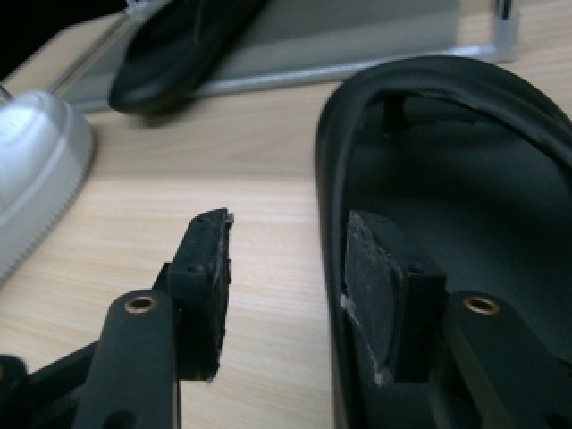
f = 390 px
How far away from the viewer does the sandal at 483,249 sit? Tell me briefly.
About 16.8 cm from the camera.
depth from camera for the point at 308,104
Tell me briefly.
I'd say 27.9 cm.
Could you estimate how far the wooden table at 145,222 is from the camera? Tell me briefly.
About 25.1 cm from the camera.
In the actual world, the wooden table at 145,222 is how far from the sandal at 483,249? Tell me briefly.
19.4 cm or so.
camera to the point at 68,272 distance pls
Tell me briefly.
24.2 cm from the camera.
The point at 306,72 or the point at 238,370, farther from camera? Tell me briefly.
The point at 306,72 is the farther one.
